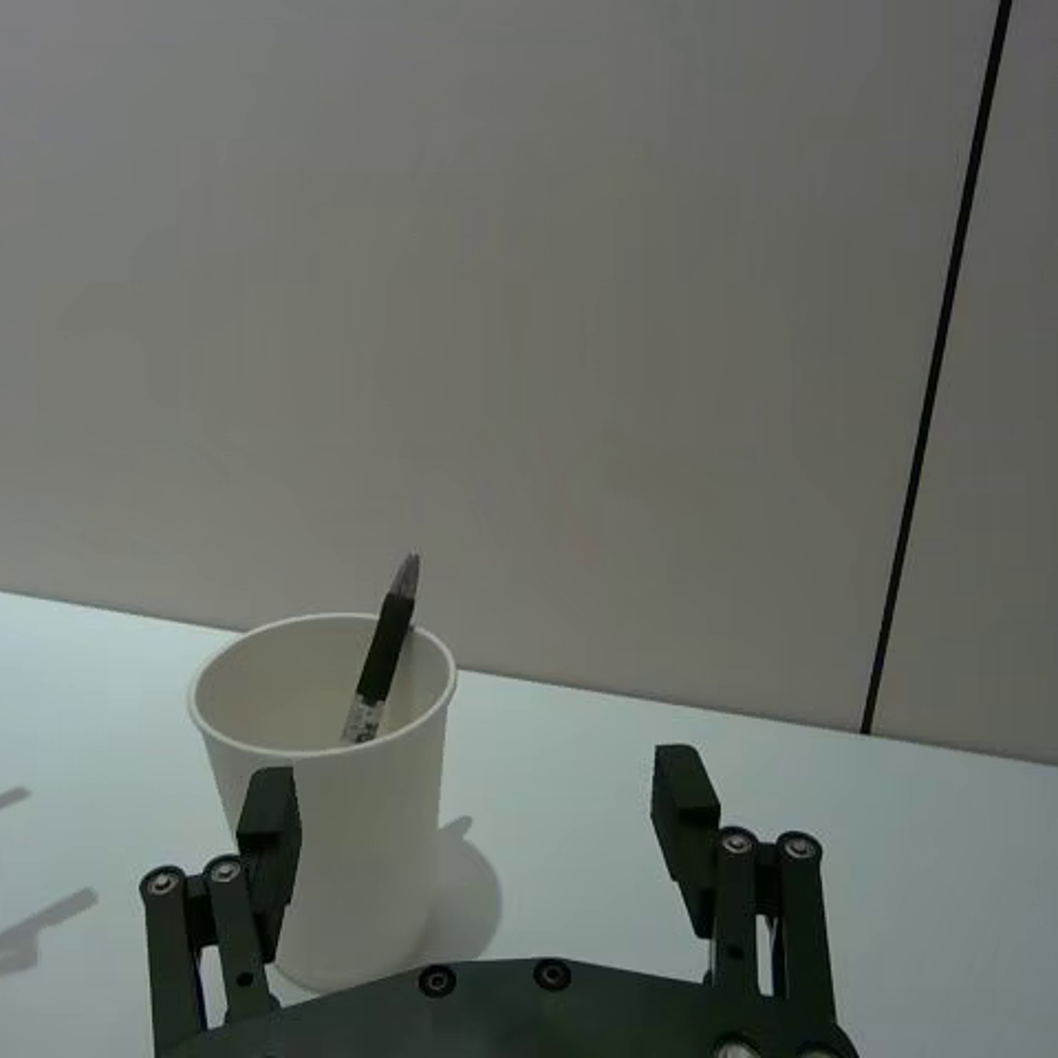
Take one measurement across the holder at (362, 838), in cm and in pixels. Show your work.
Physical size ≈ 12.9 cm
Opposite edges: (296, 618), (415, 948)
Apparent size = √((415 - 296)² + (948 - 618)²) = 351 px
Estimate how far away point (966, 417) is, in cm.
38.0
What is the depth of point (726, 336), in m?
0.399
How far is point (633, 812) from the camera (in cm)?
39.8
